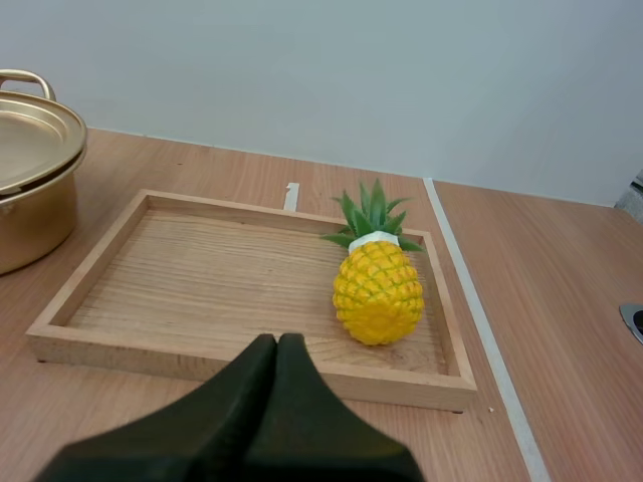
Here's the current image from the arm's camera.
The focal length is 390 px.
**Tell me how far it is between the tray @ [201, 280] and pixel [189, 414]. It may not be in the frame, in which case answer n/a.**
around 23.4 centimeters

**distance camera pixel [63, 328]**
around 22.4 centimeters

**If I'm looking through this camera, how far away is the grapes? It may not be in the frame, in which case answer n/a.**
n/a

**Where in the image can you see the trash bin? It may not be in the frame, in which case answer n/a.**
n/a

